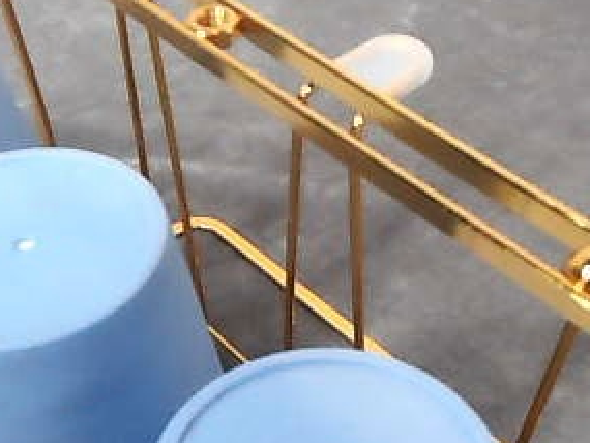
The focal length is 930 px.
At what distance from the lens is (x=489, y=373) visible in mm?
328

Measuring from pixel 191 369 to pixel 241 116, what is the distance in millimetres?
259

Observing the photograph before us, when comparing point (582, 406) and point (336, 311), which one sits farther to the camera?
point (336, 311)

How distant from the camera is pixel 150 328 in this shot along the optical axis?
17.8cm

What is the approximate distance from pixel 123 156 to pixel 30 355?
26.9 centimetres

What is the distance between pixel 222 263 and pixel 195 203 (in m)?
0.038

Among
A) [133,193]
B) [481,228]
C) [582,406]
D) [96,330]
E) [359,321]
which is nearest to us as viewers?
[481,228]

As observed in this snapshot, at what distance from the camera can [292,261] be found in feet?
0.867

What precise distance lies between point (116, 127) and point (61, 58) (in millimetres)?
66

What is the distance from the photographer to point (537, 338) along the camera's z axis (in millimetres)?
338

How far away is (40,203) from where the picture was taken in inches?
7.45

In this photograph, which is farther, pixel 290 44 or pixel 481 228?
pixel 290 44

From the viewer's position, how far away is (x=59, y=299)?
171mm

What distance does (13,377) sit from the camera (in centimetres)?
16.7

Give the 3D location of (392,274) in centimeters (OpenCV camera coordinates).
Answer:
(3.8, 2.1, 36.5)

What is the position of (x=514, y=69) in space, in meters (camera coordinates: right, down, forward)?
(0.105, -0.073, 0.450)

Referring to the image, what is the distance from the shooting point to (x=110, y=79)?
0.468 meters

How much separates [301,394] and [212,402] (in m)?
0.015

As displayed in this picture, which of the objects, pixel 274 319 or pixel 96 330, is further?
pixel 274 319

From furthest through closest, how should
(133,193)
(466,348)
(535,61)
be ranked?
(535,61) → (466,348) → (133,193)

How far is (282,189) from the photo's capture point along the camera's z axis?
40.4 cm

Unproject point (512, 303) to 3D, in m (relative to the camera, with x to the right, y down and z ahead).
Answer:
(0.082, 0.031, 0.350)

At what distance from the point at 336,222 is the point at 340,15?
15.0cm
